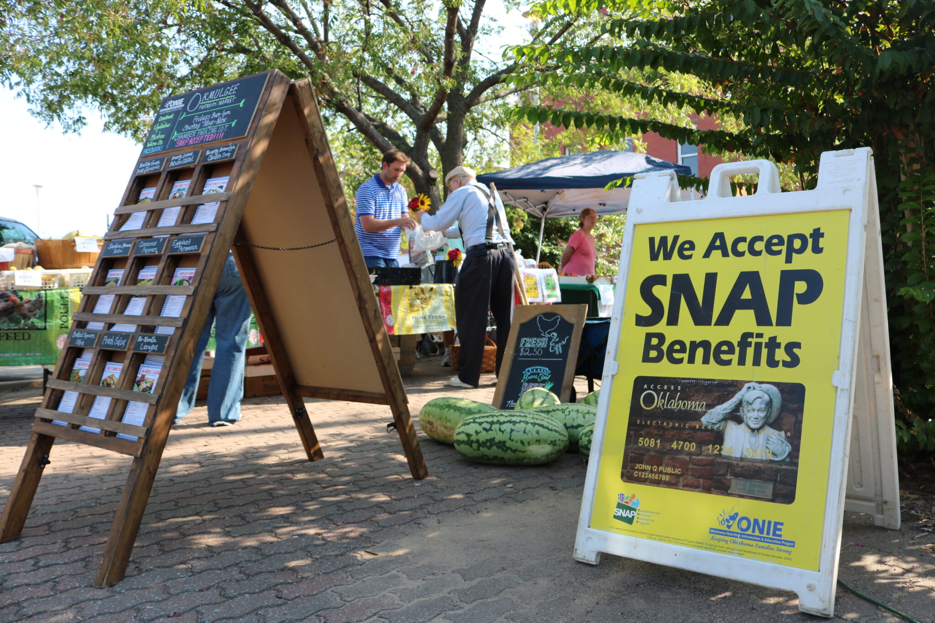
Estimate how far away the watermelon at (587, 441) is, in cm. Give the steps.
Edges: (590, 423), (585, 461)
Actual size ≈ 23.8 cm
Size in the image = sqrt((590 - 585)^2 + (461 - 423)^2) = 38 px
Focal length ≈ 690 px
Depth = focal length * actual size / size in the image = 690 * 23.8 / 38 = 432.2 cm
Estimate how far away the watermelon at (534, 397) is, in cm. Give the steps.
Edges: (514, 407), (560, 400)
Actual size ≈ 33.6 cm
Size in the image = sqrt((560 - 514)^2 + (407 - 400)^2) = 47 px
Depth = focal length * actual size / size in the image = 690 * 33.6 / 47 = 493.3 cm
